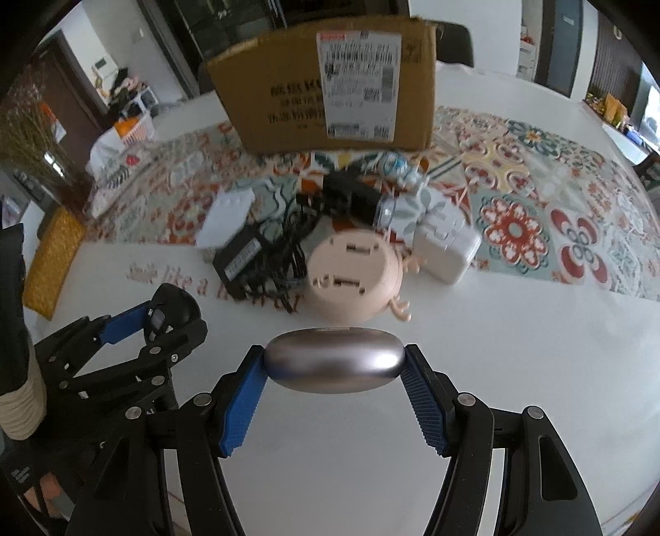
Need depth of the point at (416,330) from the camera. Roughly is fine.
18 centimetres.
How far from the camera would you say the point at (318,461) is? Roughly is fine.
15 centimetres.
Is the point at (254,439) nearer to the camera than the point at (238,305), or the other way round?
The point at (254,439).
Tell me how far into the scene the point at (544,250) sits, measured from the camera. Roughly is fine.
18 centimetres.
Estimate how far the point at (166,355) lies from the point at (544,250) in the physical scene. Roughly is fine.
31 centimetres.
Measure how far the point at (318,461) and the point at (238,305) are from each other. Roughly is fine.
15 centimetres.
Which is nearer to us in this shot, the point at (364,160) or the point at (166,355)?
The point at (166,355).
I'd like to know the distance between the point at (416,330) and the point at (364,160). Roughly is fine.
19 centimetres.
